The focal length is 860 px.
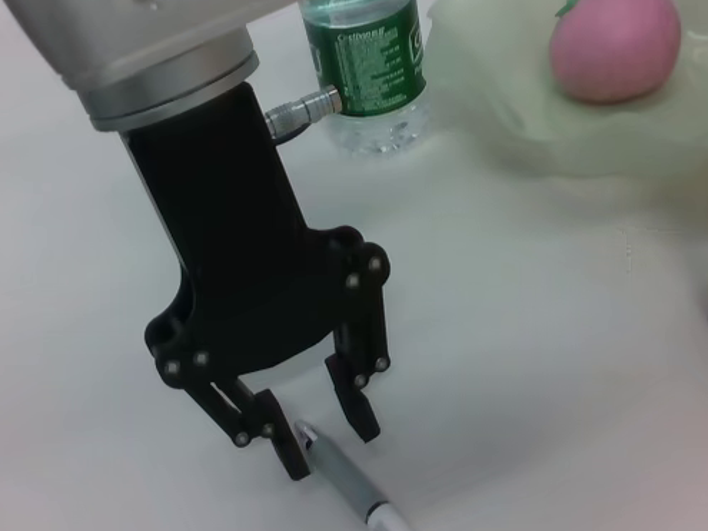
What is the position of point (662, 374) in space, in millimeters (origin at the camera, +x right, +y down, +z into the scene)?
(121, 42, 346)

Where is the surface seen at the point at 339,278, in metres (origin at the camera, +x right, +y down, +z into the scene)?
(-0.004, 0.004, 0.264)

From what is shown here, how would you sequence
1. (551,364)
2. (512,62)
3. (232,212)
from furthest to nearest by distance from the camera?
1. (512,62)
2. (551,364)
3. (232,212)

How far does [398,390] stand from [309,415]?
38mm

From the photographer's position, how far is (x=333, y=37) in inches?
16.93

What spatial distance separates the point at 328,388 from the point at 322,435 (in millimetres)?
32

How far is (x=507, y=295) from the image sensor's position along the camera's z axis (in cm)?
39.0

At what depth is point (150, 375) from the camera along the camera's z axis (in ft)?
1.289

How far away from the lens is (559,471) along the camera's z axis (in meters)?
0.323

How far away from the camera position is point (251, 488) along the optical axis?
1.117ft

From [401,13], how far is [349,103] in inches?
2.14

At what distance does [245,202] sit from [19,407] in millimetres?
213

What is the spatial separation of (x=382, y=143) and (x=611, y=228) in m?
0.132

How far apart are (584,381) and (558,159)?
128 mm

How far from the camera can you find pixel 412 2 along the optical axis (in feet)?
1.429

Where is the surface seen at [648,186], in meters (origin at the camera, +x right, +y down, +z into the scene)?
(0.142, -0.038, 0.424)

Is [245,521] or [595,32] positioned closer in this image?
[245,521]

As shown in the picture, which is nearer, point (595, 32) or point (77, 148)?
point (595, 32)

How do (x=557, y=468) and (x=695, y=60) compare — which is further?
(x=695, y=60)

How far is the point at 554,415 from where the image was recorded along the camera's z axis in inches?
13.41

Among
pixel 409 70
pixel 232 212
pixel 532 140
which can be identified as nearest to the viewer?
pixel 232 212

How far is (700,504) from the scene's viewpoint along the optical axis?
305mm

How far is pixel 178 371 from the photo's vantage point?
0.855 ft
